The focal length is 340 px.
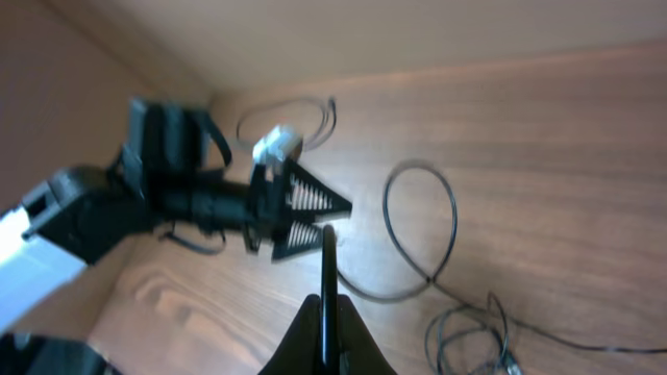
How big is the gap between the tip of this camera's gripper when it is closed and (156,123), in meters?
0.276

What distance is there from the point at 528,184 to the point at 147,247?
0.896 m

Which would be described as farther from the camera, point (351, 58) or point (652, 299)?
point (351, 58)

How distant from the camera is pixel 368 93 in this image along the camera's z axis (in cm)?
75.3

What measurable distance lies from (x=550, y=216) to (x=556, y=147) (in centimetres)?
11.2

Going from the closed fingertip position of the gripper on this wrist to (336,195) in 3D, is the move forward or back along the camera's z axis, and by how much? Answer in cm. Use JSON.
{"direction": "forward", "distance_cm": 22.6}

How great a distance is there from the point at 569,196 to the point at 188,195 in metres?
0.495

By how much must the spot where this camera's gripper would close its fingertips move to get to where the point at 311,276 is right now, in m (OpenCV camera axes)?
(-0.034, 0.129, 0.520)

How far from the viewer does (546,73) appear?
56.7 centimetres

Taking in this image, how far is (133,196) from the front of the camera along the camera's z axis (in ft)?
0.969

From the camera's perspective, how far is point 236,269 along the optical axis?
71.0 cm

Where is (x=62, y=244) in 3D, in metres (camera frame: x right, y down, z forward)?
(-0.216, 0.046, 0.269)

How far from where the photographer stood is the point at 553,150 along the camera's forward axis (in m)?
0.507

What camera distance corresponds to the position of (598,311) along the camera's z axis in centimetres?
40.1

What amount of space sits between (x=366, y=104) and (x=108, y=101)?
66.8 centimetres

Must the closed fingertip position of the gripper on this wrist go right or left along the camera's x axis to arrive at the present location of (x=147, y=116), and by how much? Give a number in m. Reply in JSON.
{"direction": "left", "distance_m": 0.161}

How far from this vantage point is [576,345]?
0.397m

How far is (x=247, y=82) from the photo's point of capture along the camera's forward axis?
0.991 meters

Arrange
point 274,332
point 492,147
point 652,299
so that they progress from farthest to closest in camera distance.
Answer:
point 274,332 → point 492,147 → point 652,299

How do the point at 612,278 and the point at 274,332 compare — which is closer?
the point at 612,278

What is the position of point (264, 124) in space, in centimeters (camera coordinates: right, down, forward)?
(-17.4, -16.4, 89.1)

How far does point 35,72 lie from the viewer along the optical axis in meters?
0.751

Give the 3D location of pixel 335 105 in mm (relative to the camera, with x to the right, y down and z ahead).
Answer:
(11, -188, 787)

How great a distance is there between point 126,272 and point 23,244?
0.734 metres

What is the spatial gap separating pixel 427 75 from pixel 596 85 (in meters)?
0.284

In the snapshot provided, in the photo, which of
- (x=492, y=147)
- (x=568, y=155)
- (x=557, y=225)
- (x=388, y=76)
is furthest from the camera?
(x=388, y=76)

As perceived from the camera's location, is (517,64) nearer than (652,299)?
No
